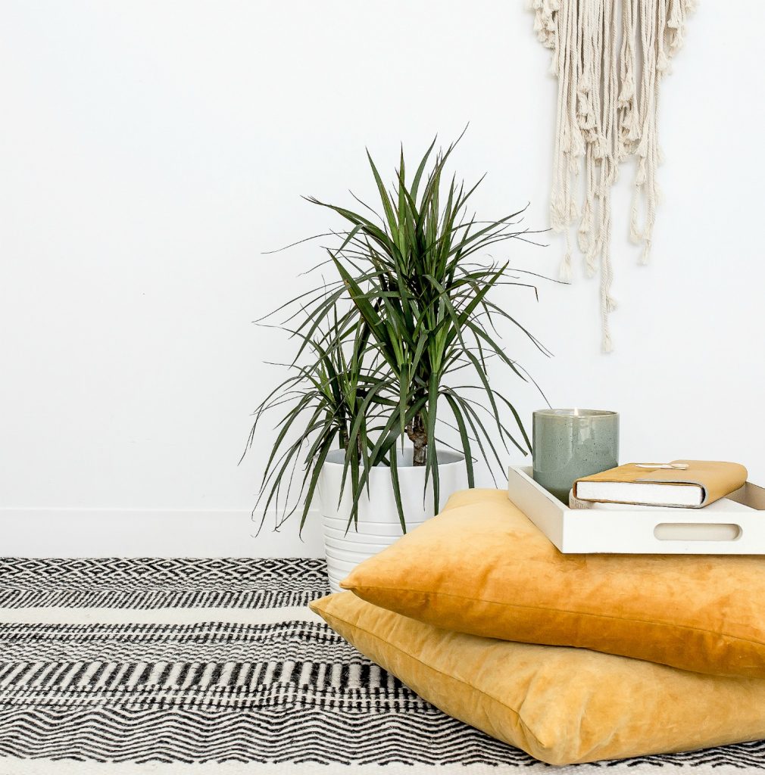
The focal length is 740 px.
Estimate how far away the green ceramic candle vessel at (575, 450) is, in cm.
104.4
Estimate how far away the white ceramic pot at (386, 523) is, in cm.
133.5
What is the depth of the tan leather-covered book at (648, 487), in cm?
87.2
